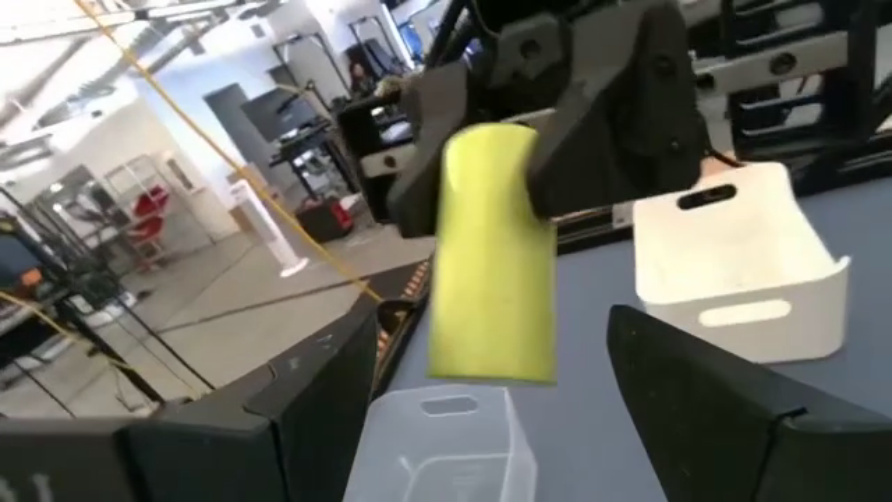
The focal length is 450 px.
Looking down the gripper's axis, how far ahead of the tips is the white tray at [722, 255]? -> ~13.2in
To get my fingers lined up with the white tray at [722, 255], which way and how far do I move sideways? -> right by 10.6in
The yellow-green block - up or down from the gripper's centerline in the wrist image? -> up
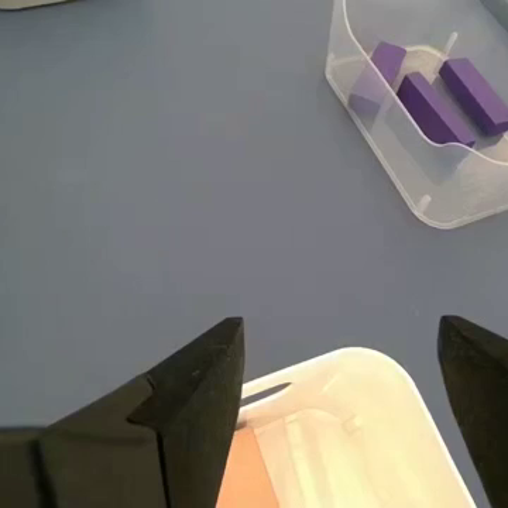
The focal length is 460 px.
Looking down the gripper's axis, how far ahead of the tips is the purple block at [480, 100]? -> ~11.3in
To get my fingers lined up with the purple block at [480, 100], which way and how far do I move sideways? -> right by 5.4in
The purple block at [480, 100] - up or down from the gripper's centerline in the wrist image? -> up
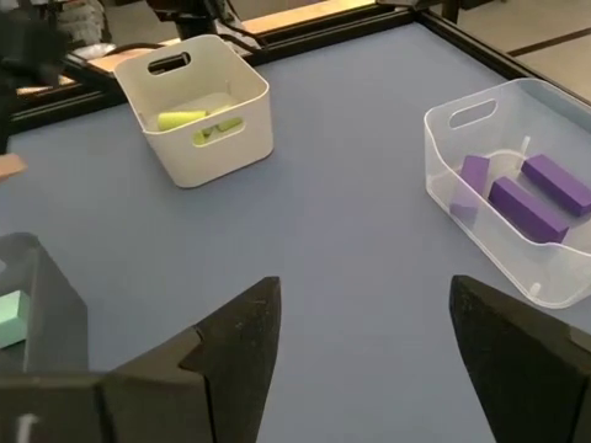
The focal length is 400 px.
Looking down the gripper's axis, how far ahead of the tips is the purple block at [558, 183]? -> ~10.5in
To get my fingers lined up with the purple block at [558, 183], which way and how far do I move sideways? -> right by 8.2in
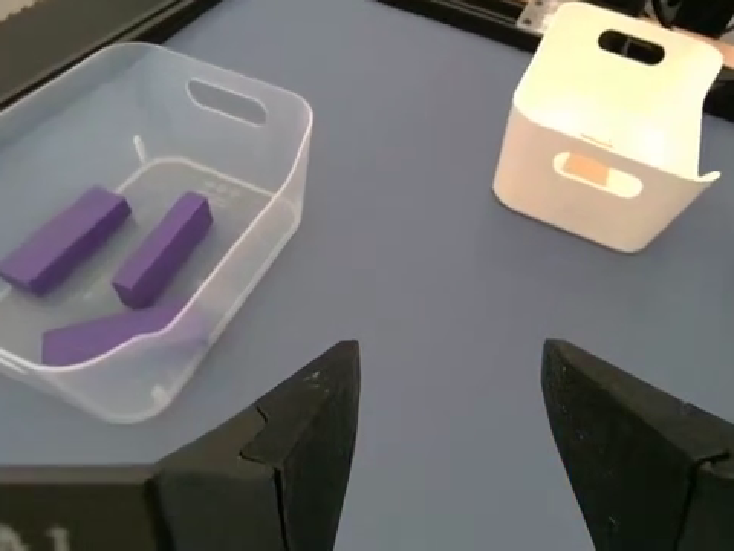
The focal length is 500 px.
Looking down the gripper's axis, how far ahead of the tips is the purple bar at [35, 268]? -> ~6.2in
To get my fingers lined up with the purple bar at [35, 268], which way and how far do I move sideways? -> left by 8.4in
